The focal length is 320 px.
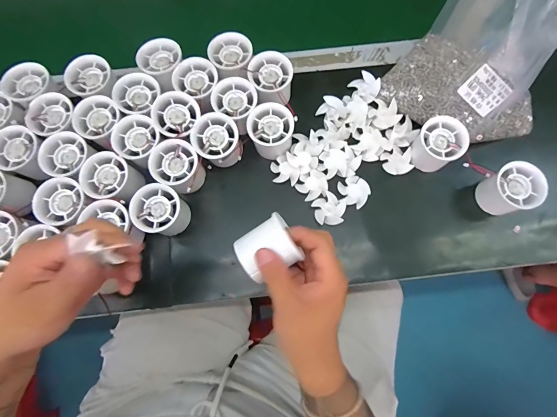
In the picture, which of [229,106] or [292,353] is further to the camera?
[229,106]

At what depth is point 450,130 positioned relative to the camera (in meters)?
0.382

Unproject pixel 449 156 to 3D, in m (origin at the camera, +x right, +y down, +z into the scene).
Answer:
(0.208, -0.063, 0.376)

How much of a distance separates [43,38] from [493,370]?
2.078 m

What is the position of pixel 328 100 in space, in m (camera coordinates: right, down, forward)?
(0.068, -0.143, 0.419)

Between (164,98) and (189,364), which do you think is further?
(189,364)

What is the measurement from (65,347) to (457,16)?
46.19 inches

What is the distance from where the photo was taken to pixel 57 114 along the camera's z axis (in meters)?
0.414

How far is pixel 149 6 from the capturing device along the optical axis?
1366mm

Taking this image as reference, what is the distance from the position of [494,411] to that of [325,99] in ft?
4.550

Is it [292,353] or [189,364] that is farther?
[189,364]

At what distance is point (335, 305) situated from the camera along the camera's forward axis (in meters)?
0.293

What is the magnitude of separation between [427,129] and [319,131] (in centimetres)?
13.5

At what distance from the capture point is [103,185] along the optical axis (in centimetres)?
38.8

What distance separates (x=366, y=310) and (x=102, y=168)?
1.458 ft

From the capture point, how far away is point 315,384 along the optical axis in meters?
0.290

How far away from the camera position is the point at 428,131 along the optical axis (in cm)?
38.5

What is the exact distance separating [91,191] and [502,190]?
48.5 cm

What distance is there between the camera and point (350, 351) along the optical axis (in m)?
0.494

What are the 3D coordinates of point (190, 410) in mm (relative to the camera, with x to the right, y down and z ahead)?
(-107, 250, 399)

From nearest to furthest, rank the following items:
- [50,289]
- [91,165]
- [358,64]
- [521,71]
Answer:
[50,289] < [521,71] < [91,165] < [358,64]

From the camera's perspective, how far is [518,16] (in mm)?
301

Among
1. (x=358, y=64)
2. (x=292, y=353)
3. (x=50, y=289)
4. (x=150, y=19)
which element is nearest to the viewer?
(x=50, y=289)
